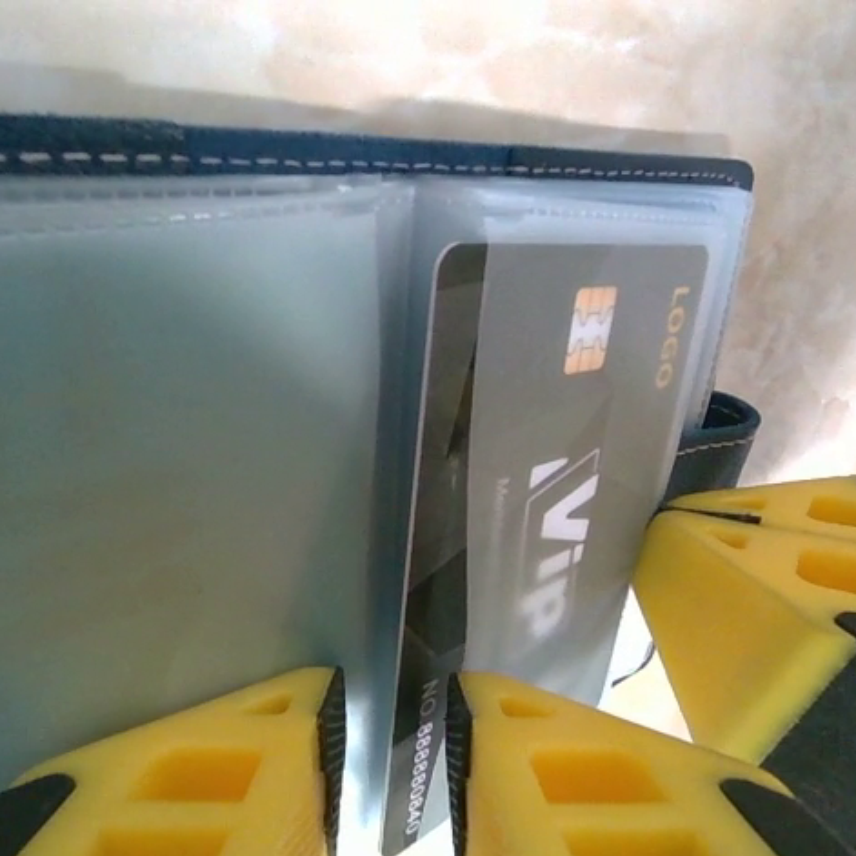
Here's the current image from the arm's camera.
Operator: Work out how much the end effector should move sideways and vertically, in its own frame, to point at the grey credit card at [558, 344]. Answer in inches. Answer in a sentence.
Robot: The sideways and vertical offset from the gripper's axis to the grey credit card at [558, 344] is 0.8 inches to the right and 1.7 inches up.
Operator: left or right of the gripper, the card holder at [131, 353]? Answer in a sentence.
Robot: The lateral correction needed for the card holder at [131, 353] is to the left.
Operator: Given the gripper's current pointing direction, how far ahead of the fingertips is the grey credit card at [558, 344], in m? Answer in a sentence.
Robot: Along the gripper's pointing direction, the grey credit card at [558, 344] lies ahead of the fingertips by 0.015 metres.
